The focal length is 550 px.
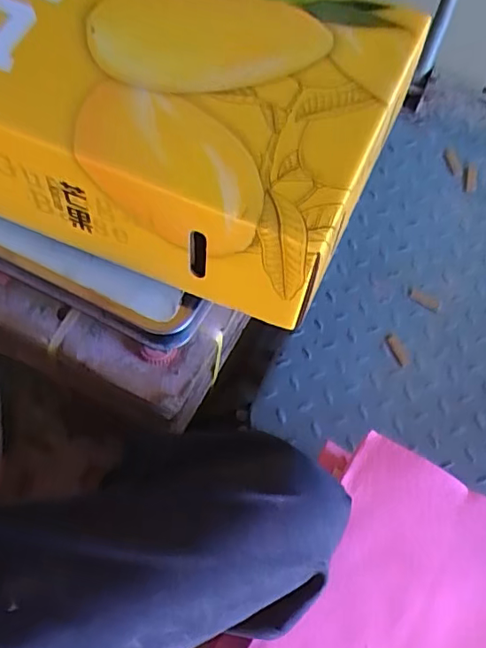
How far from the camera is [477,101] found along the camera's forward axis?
960 mm

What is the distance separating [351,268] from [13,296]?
447 mm

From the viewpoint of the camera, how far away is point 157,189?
0.43 m

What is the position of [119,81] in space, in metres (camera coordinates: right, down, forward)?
(-0.099, -0.187, 0.468)

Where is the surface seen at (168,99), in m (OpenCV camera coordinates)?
(-0.060, -0.174, 0.468)

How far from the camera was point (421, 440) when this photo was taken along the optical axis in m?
0.69

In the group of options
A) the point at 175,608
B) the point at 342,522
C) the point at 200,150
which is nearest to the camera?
the point at 175,608

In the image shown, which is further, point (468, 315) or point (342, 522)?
point (468, 315)

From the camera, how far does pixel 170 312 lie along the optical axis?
53.8 centimetres

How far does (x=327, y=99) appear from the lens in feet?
1.57

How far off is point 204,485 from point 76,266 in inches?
10.55

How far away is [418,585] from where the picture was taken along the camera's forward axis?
466mm

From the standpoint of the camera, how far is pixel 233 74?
0.57 meters

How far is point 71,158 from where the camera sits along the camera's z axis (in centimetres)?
44.6

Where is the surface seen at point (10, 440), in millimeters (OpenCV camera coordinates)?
(-350, 177, 793)

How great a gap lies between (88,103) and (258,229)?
0.548 feet

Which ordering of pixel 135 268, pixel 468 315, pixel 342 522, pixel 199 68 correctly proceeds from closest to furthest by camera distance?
1. pixel 342 522
2. pixel 135 268
3. pixel 199 68
4. pixel 468 315

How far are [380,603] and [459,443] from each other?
0.945 ft

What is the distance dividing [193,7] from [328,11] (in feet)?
0.40

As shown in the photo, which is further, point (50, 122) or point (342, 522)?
point (50, 122)

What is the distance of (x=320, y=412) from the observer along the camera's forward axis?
695mm

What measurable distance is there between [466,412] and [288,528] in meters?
0.43
